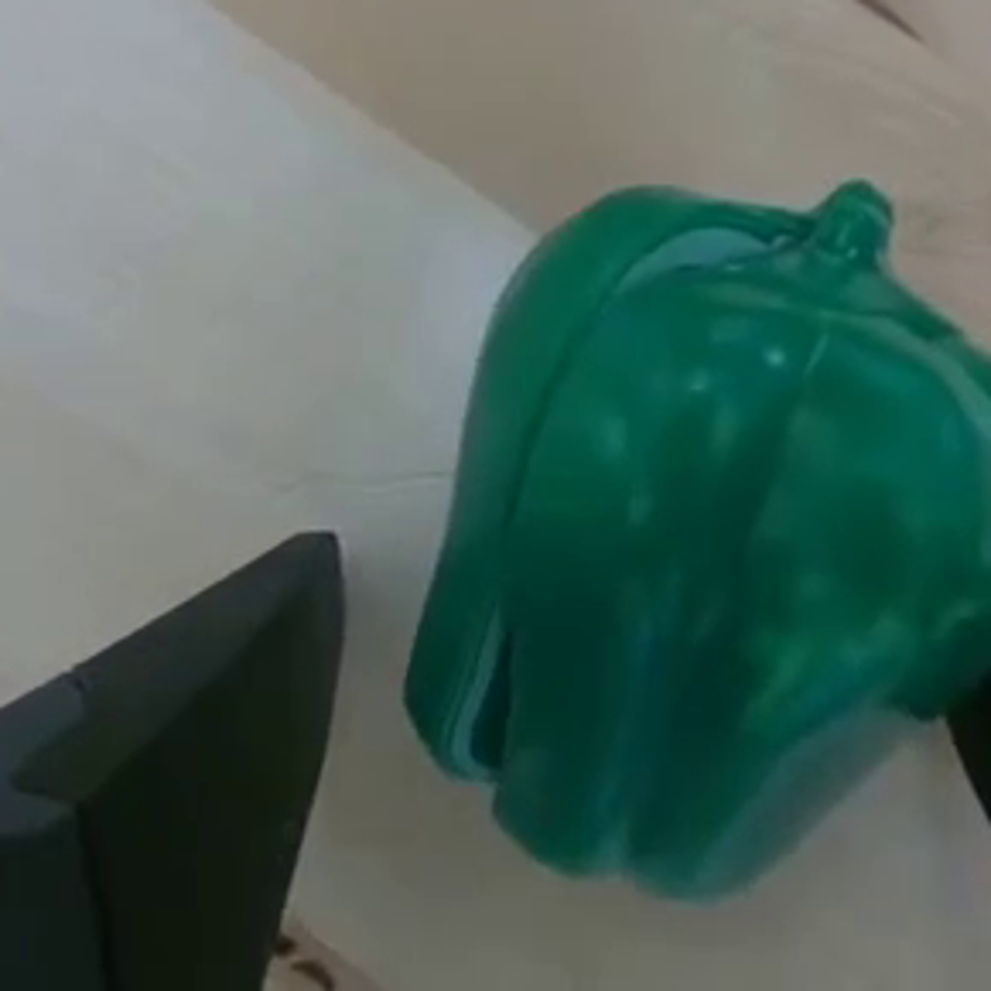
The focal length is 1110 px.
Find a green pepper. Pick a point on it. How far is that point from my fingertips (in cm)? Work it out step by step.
Where the fingertips would meet: pixel (640, 573), depth ≈ 10.9 cm
Green pepper: pixel (756, 541), depth ≈ 7.5 cm
Forward = object depth - fingertip depth = 7.5 - 10.9 = -3.4 cm
Right of the fingertips ≈ 0.5 cm
Down from the fingertips ≈ -0.8 cm
Total distance = √(forward² + right² + down²) = √((-3.4)² + 0.5² + (-0.8)²) = 3.5 cm
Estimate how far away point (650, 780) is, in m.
0.081
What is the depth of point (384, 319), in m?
0.118
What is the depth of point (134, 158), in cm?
12.2
